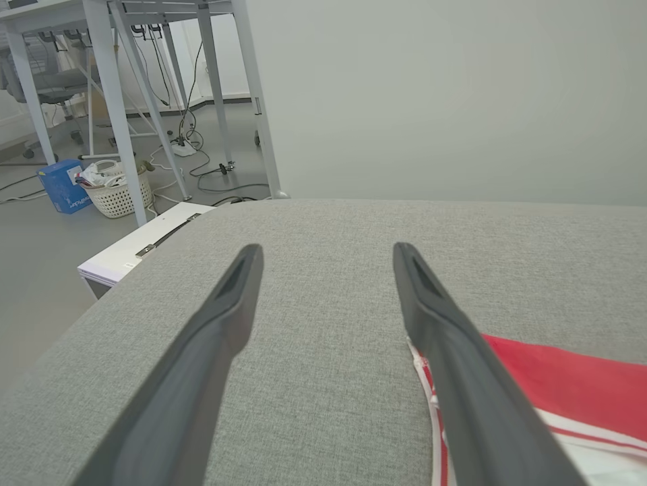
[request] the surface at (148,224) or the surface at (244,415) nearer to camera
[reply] the surface at (244,415)
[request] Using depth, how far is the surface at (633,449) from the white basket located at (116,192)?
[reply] 154.4cm
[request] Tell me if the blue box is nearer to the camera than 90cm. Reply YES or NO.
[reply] NO
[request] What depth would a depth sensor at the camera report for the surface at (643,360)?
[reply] 21.3cm
